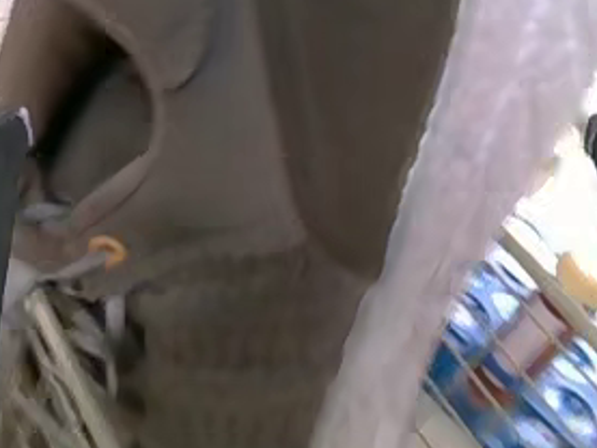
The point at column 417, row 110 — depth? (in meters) About 0.140 meters
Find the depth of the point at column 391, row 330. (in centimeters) About 15.5 centimeters
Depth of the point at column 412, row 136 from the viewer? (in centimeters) About 14.1 centimeters
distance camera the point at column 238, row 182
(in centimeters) About 14.0 centimeters
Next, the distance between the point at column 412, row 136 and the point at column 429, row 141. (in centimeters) About 0.3 centimeters
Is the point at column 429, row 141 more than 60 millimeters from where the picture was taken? Yes
